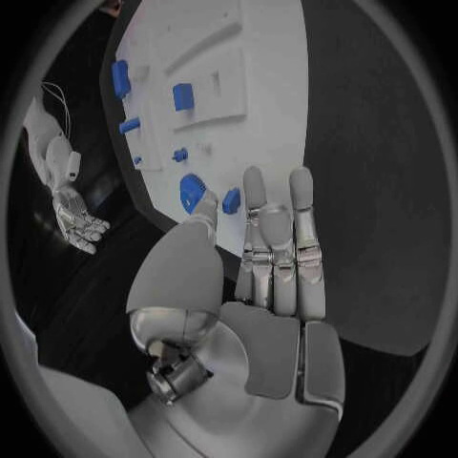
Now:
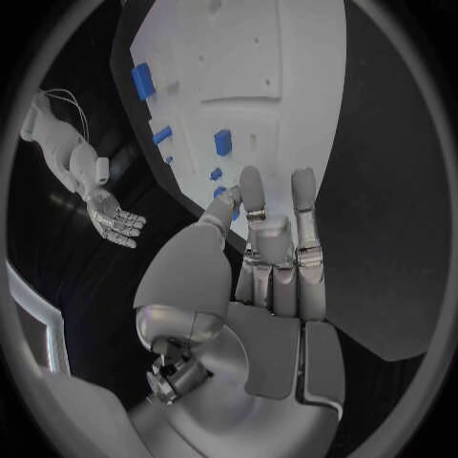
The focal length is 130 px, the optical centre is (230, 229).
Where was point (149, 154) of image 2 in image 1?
[126, 171]
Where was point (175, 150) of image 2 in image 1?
[144, 147]
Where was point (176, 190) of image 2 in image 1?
[150, 208]
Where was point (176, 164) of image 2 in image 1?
[146, 166]
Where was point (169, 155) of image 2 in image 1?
[138, 154]
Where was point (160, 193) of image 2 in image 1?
[141, 223]
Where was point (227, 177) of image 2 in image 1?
[193, 157]
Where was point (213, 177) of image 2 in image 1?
[176, 157]
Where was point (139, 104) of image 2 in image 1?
[118, 112]
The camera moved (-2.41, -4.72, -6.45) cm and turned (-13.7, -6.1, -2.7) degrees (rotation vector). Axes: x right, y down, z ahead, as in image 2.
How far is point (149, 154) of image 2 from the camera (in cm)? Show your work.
In image 1: (126, 171)
Lens distortion: too large to triangulate
Depth: about 45.8 cm
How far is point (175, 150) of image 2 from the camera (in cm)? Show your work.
In image 1: (144, 147)
Lens distortion: too large to triangulate
Depth: about 24.3 cm
